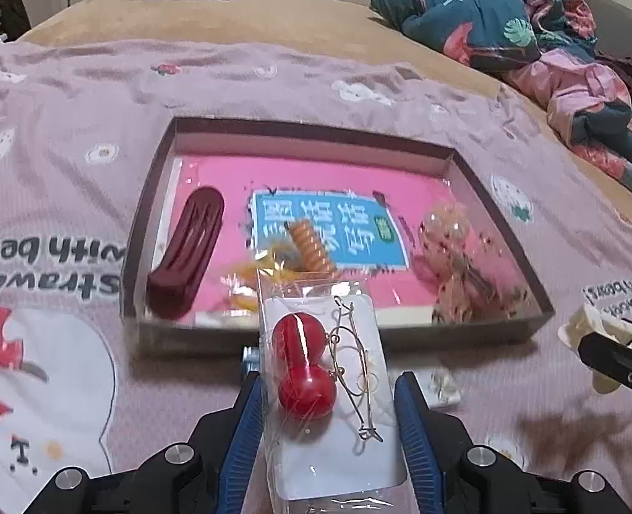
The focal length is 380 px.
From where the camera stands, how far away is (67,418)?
16.4cm

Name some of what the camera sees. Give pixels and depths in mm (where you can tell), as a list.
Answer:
- dark red clip (190, 251): 258 mm
- shallow box (490, 206): 348 mm
- orange spiral tie (310, 244)

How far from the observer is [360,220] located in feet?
1.072

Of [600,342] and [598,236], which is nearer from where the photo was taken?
[600,342]

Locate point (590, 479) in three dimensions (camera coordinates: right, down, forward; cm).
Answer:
(5.8, 4.6, 5.5)

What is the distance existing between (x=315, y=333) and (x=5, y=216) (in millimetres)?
299

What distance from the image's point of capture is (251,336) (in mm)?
198

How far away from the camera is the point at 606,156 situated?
2.282ft

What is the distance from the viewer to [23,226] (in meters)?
0.242

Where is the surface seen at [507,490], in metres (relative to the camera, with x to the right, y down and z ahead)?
(0.037, 0.045, 0.057)

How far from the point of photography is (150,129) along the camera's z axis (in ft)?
1.175

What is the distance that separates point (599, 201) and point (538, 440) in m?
0.462

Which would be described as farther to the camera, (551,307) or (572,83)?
(572,83)

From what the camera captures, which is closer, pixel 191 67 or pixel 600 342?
pixel 600 342

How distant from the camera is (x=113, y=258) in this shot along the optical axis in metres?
0.248

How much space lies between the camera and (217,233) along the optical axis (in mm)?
281

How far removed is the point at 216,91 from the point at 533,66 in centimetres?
93.2

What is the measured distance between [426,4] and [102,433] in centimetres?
139.4
